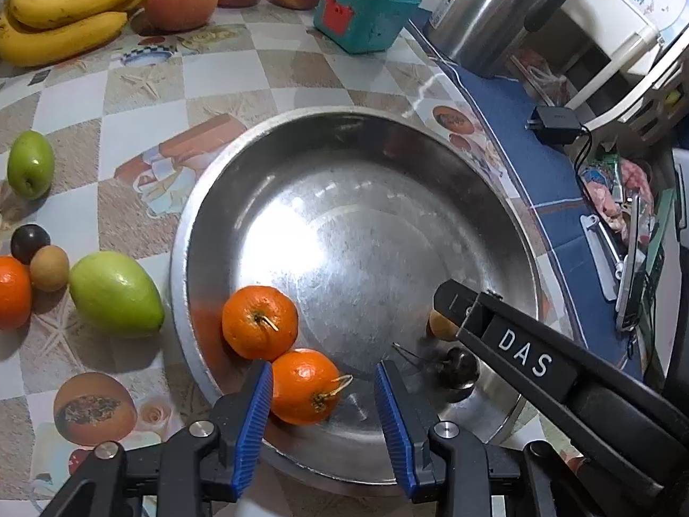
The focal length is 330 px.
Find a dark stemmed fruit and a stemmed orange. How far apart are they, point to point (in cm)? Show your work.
Dark stemmed fruit: pixel (461, 365), depth ≈ 17.9 cm
Stemmed orange: pixel (304, 386), depth ≈ 13.7 cm
Gap in the image plane ≈ 9.2 cm
Depth gap = 17.9 − 13.7 = 4.2 cm
Straight-line distance = √(gap in the image plane² + depth gap²) = √(9.2² + 4.2²) = 10.1 cm
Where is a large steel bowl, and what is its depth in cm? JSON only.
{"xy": [347, 118], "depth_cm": 19.7}
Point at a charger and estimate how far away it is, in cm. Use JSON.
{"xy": [556, 123], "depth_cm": 30.7}
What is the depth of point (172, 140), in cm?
19.1
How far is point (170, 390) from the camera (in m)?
0.15
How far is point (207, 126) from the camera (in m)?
0.20
